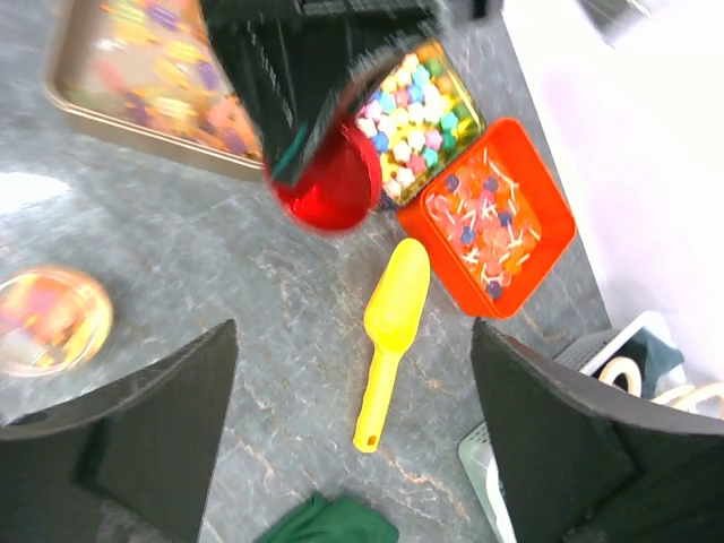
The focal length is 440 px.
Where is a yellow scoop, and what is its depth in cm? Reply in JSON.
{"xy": [390, 328], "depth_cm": 45.7}
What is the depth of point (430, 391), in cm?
53.1
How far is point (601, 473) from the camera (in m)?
0.071
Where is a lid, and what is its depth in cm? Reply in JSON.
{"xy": [330, 187], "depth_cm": 22.0}
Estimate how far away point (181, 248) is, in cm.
41.1
